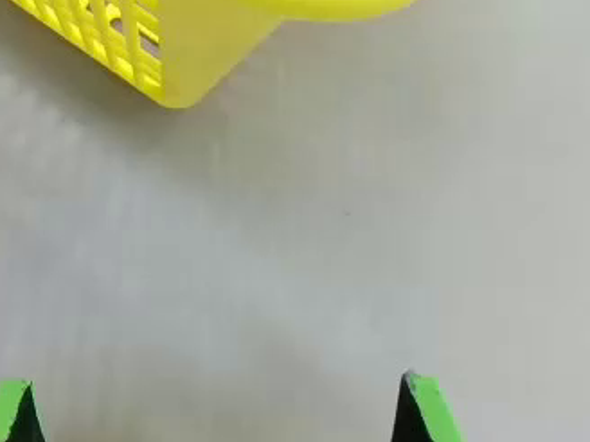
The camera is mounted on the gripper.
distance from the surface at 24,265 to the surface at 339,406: 0.138 m
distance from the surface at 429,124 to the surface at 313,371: 0.119 m
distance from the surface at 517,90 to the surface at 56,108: 0.214 m
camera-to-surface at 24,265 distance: 0.235 m
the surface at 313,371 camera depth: 0.259 m
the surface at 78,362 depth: 0.235 m
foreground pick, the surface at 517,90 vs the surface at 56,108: The surface at 56,108
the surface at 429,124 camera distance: 0.288 m
